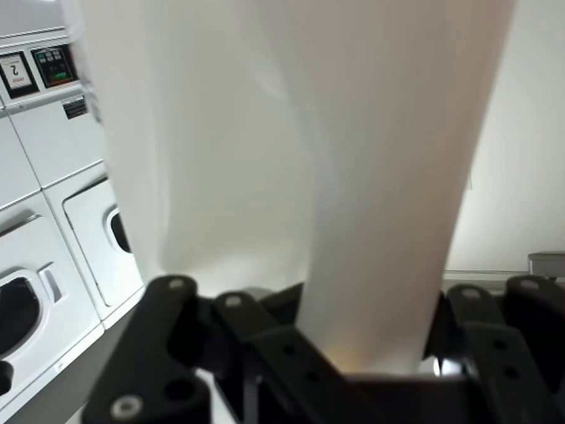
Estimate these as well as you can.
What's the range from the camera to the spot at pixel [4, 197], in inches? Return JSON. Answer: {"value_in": 55.8}
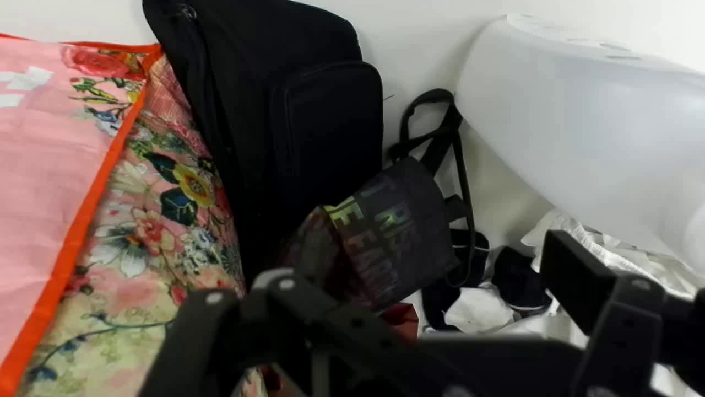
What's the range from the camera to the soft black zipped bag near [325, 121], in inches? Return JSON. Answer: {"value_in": 14.3}
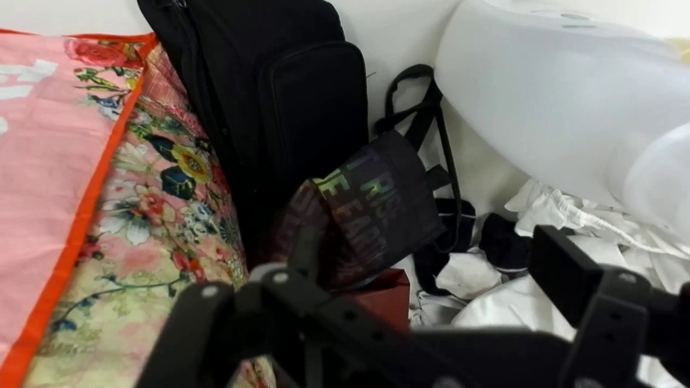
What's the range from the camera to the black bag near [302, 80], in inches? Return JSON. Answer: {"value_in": 14.3}
